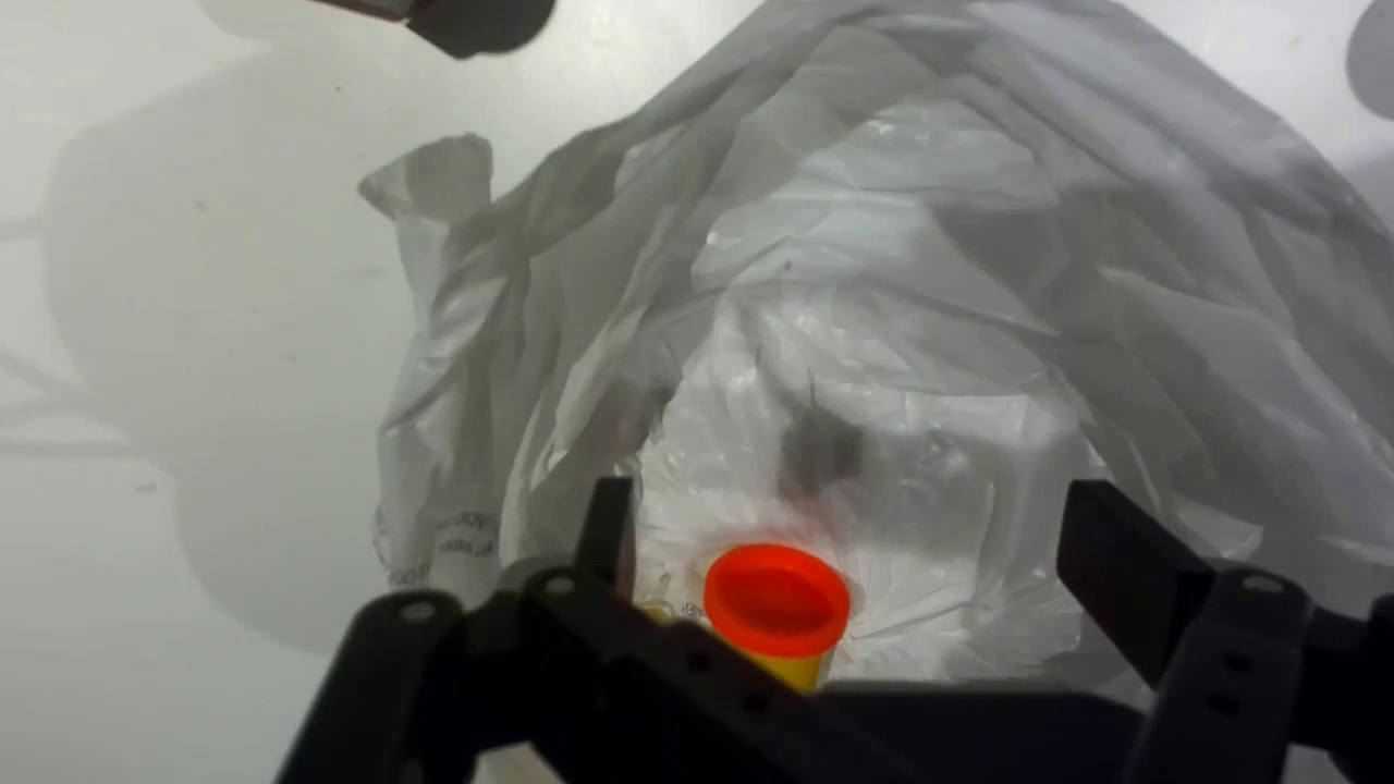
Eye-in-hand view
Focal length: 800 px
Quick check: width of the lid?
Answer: About 5.1 cm across.
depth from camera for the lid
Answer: Roughly 28.2 cm from the viewpoint.
